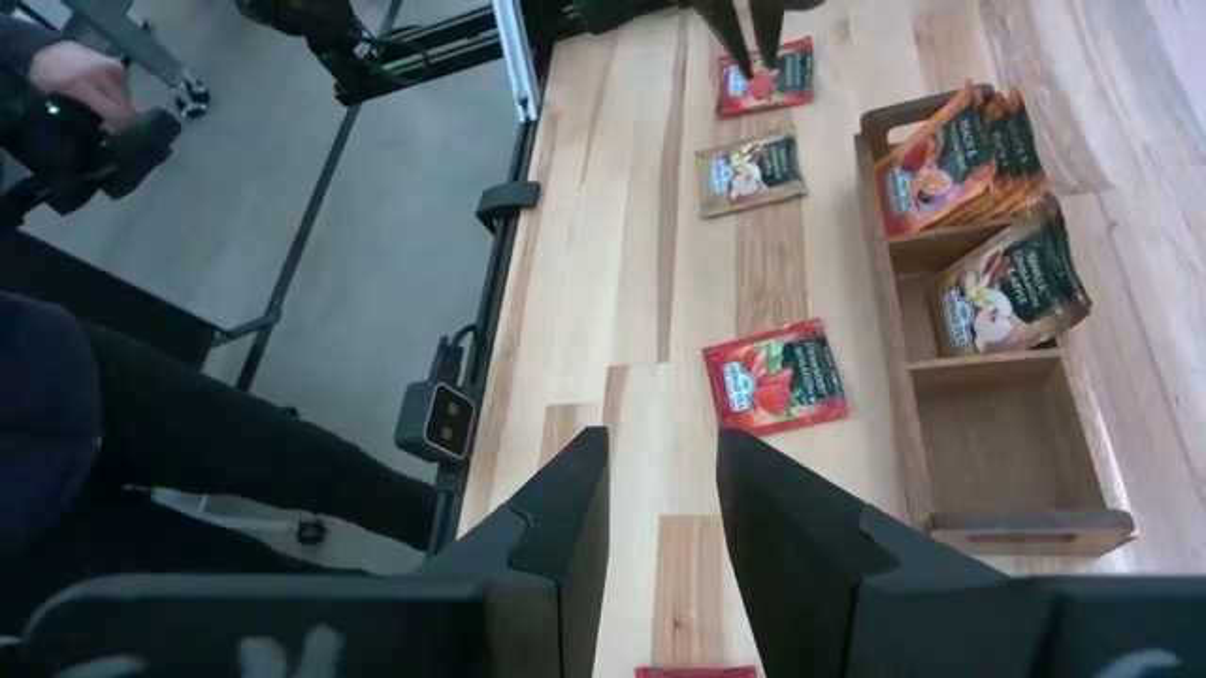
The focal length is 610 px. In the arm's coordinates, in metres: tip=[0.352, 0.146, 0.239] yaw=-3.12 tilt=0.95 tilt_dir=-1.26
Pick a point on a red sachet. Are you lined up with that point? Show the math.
Red sachet: at (773, 370)
Spot straight below the gripper: (803, 613)
Error right in the image: about 0.004 m
Error up in the image: about 0.136 m
Image right, in the arm's axes = (cos(yaw), sin(yaw)) = (cos(-3.12), sin(-3.12)) = (-1.000, -0.022)
Image up, in the arm's axes = (-sin(yaw), cos(yaw)) = (0.022, -1.000)
Move = error right * image right + error up * image up = 0.004 * (-1.000, -0.022) + 0.136 * (0.022, -1.000) = (-0.001, -0.136) m
New position = tip + move = (0.352, 0.146) + (-0.001, -0.136) = (0.351, 0.010) m
Length of the move = sqrt((-0.001)^2 + (-0.136)^2) = 0.136 m
Lined up (within 0.02 m)? 0.136 >= 0.02, so no
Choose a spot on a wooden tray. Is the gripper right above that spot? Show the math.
Wooden tray: at (1014, 492)
Spot straight below the gripper: (803, 613)
Error right in the image: about 0.108 m
Error up in the image: about 0.049 m
Image right, in the arm's axes = (cos(yaw), sin(yaw)) = (cos(-3.12), sin(-3.12)) = (-1.000, -0.022)
Image up, in the arm's axes = (-sin(yaw), cos(yaw)) = (0.022, -1.000)
Move = error right * image right + error up * image up = 0.108 * (-1.000, -0.022) + 0.049 * (0.022, -1.000) = (-0.107, -0.051) m
New position = tip + move = (0.352, 0.146) + (-0.107, -0.051) = (0.245, 0.095) m
Length of the move = sqrt((-0.107)^2 + (-0.051)^2) = 0.119 m
Lined up (within 0.02 m)? 0.119 >= 0.02, so no
